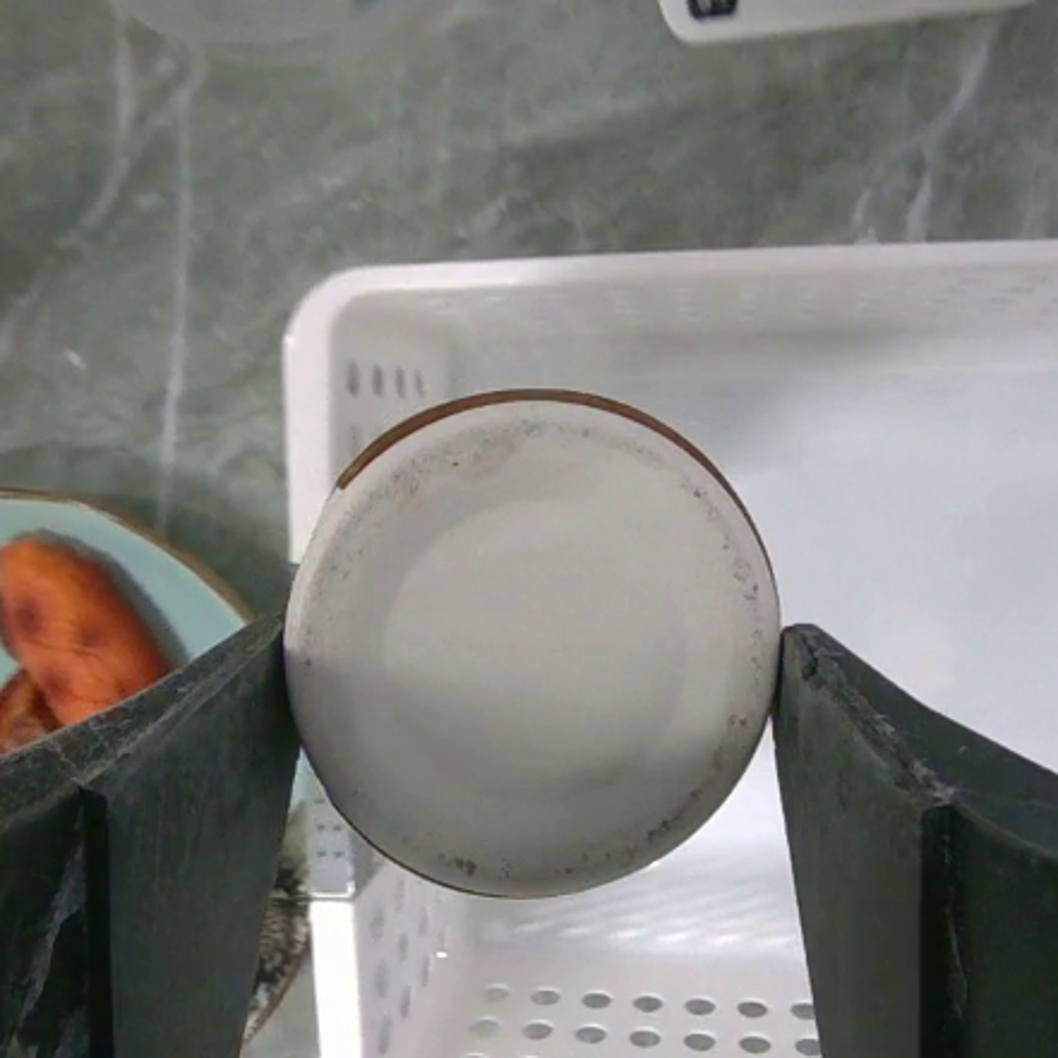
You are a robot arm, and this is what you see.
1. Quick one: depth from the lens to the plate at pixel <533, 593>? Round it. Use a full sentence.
In camera coordinates, the plate at pixel <533, 593> has a depth of 5 inches.
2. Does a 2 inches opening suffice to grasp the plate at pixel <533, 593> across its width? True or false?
False.
